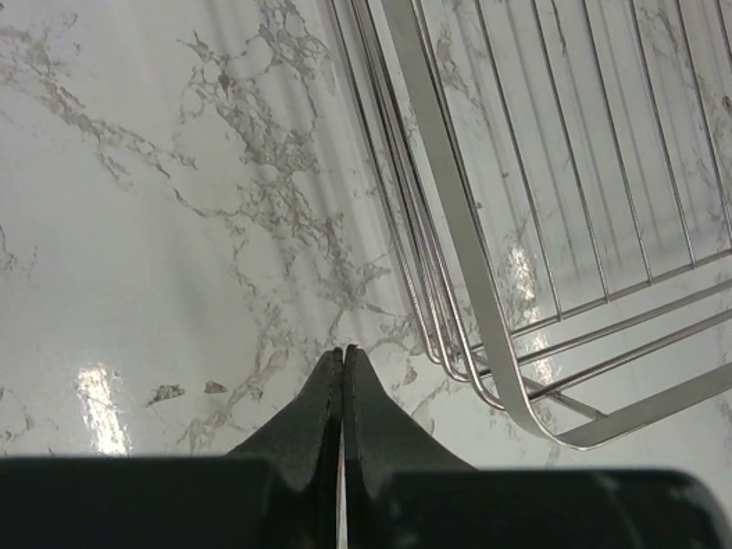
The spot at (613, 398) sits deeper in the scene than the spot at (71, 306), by 8.4 cm.
